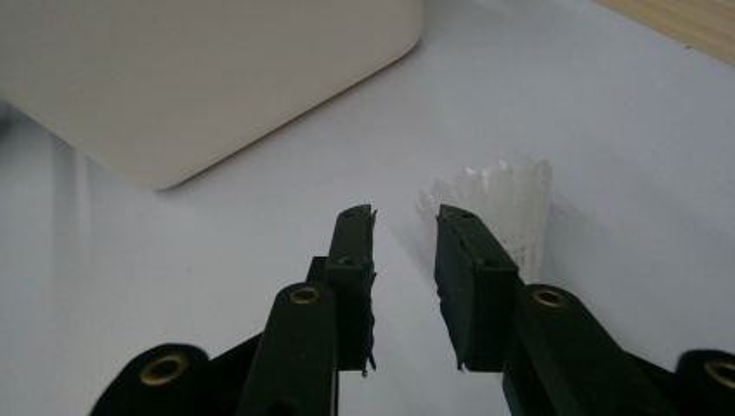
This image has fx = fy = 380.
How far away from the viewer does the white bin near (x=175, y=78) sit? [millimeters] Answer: Approximately 202 mm.
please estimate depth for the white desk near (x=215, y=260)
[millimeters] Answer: Approximately 228 mm.
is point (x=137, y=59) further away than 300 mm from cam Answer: No.
